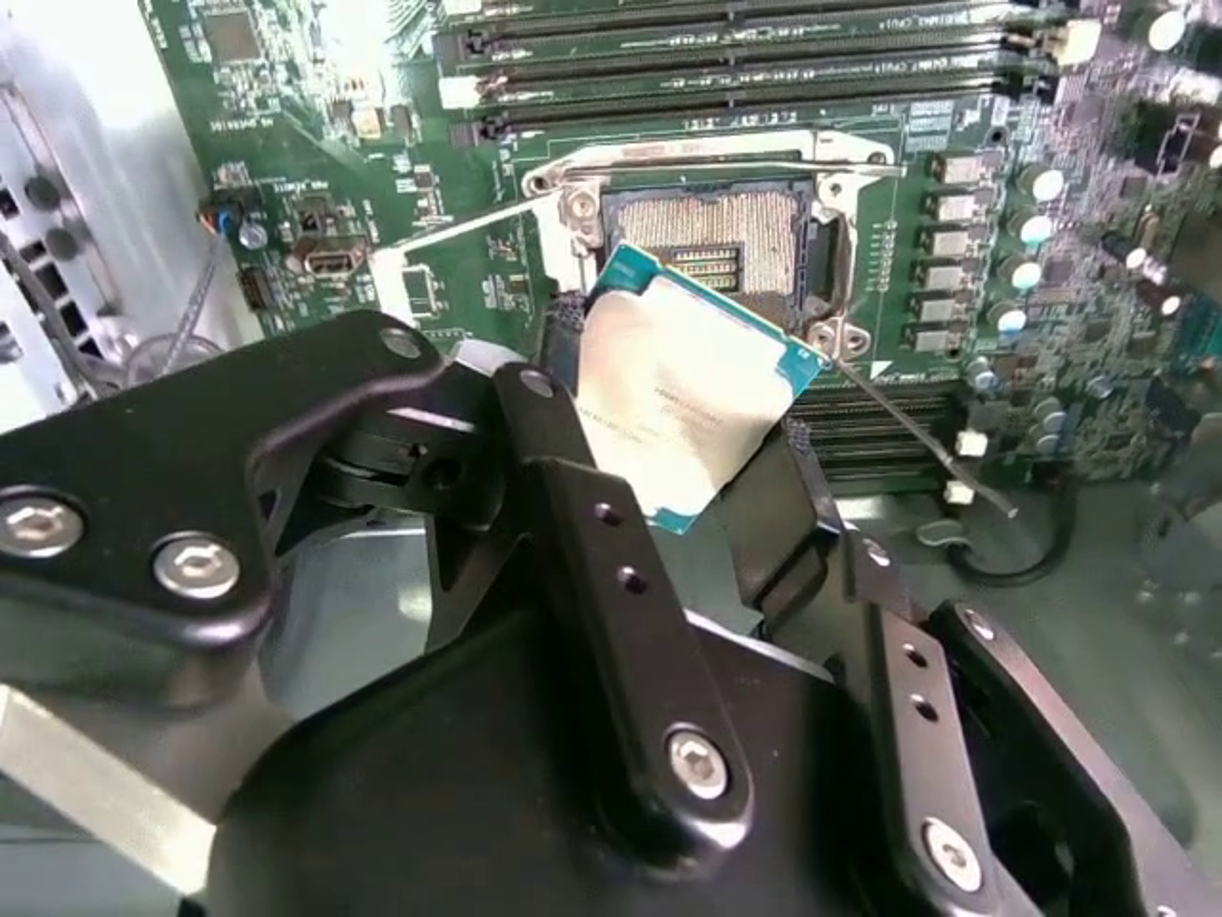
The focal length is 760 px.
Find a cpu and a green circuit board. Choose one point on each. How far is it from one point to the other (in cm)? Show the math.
Cpu: at (678, 392), depth ≈ 14.9 cm
Green circuit board: at (289, 113), depth ≈ 20.5 cm
Difference across the image ≈ 12.9 cm
Depth difference = 20.5 - 14.9 = 5.6 cm
Total distance = √(difference across the image² + depth difference²) = √(12.9² + 5.6²) = 14.1 cm
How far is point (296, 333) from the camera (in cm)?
9.8
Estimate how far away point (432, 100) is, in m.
0.202
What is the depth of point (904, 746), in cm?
8.0
